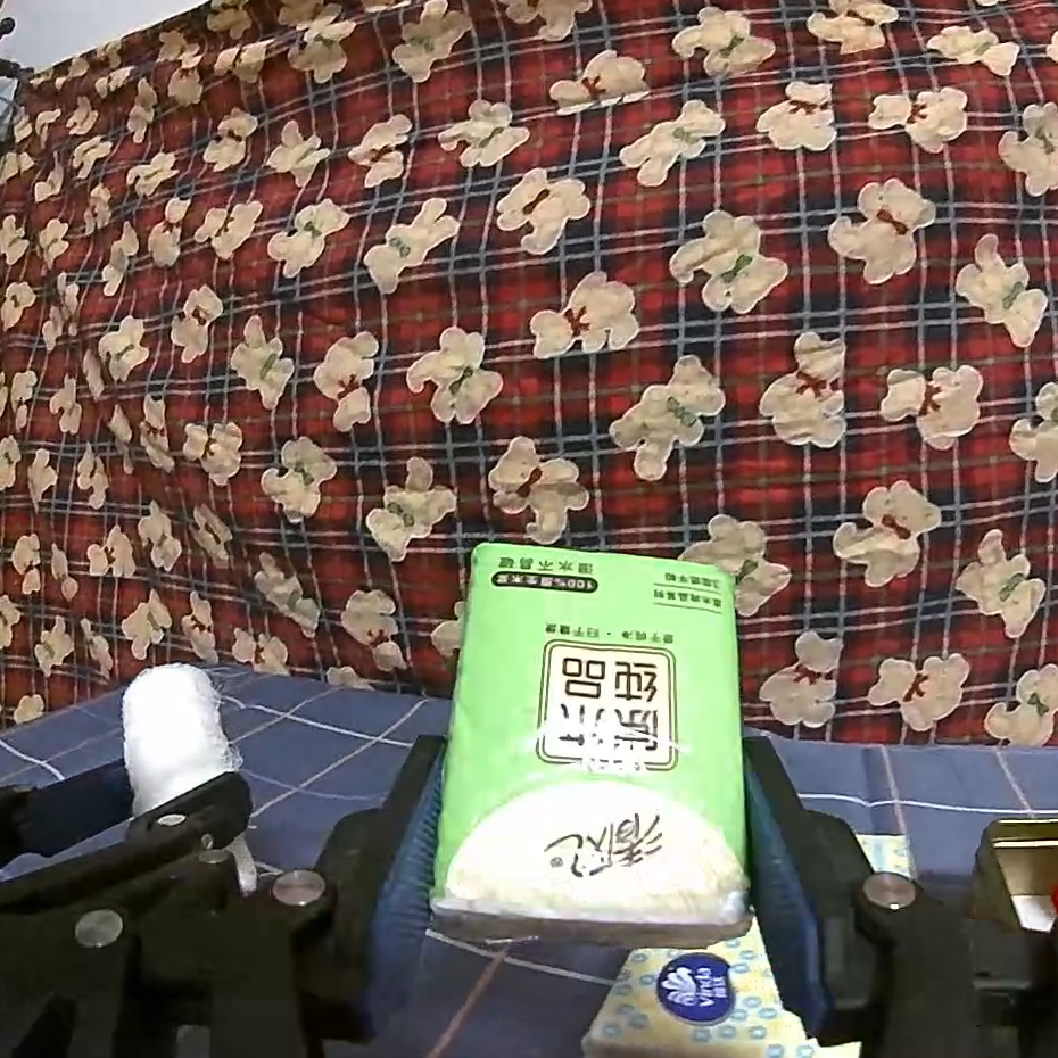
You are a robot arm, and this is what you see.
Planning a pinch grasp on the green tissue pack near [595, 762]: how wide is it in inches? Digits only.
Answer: 1.8
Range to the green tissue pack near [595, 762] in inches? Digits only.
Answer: 4.1
